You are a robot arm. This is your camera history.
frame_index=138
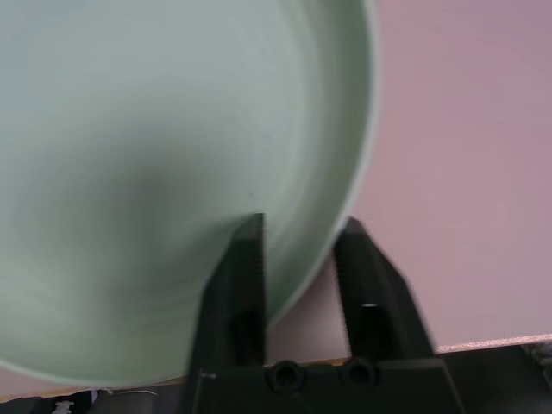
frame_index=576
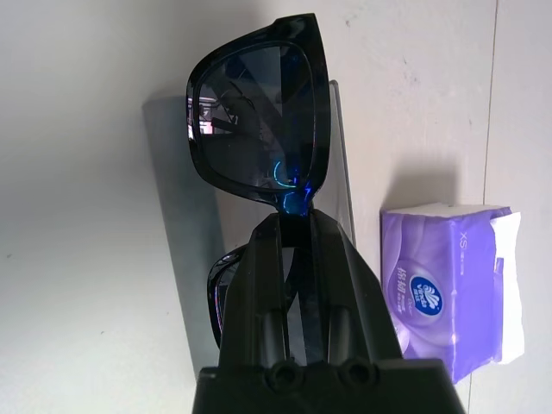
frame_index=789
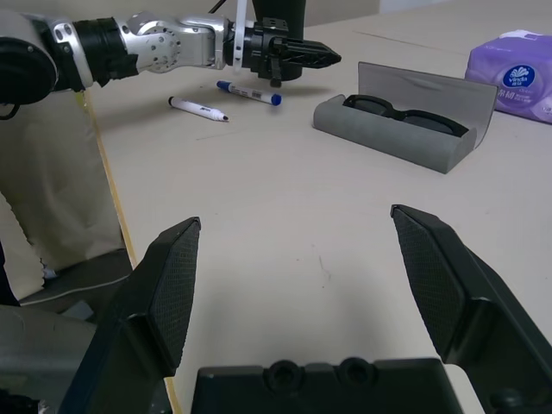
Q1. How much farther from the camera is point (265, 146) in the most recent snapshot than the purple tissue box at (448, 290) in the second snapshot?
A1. 5.7 inches.

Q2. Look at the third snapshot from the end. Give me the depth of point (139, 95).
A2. 5.3 inches.

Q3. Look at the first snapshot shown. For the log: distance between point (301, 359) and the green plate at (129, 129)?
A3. 4.5 inches.

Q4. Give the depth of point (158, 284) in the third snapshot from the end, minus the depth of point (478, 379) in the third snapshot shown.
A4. 2.2 inches.

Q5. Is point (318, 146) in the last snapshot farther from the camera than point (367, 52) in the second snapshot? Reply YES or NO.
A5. YES.

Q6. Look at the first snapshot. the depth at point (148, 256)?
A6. 5.4 inches.

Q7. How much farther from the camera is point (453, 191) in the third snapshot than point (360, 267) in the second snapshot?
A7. 7.4 inches.

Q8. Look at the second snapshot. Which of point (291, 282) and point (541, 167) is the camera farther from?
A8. Point (541, 167).

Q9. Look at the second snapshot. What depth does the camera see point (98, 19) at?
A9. 6.2 inches.

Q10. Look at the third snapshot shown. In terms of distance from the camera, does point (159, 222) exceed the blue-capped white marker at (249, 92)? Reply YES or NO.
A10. NO.

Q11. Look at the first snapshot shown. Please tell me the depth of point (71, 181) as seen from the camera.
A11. 5.4 inches.

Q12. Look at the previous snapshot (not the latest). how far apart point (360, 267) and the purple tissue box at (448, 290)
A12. 6.4 inches.

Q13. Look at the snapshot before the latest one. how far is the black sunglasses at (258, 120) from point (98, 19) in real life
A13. 4.0 inches.

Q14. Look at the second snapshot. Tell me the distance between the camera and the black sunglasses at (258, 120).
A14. 4.9 inches.

